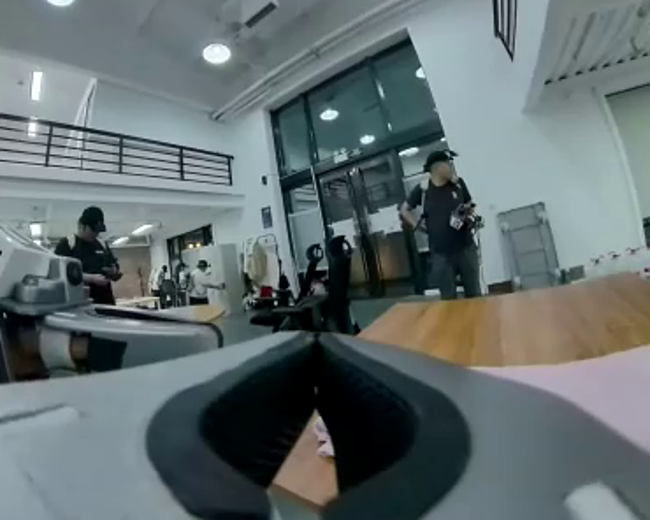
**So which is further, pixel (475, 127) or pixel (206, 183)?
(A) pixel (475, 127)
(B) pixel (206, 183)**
(B)

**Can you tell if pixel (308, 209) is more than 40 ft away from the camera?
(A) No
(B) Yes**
(A)

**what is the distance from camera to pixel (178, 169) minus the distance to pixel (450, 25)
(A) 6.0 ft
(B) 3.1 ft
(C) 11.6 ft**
(A)

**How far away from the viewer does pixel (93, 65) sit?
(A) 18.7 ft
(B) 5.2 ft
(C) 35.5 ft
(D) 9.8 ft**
(D)

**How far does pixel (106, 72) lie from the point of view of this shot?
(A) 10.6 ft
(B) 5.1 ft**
(A)

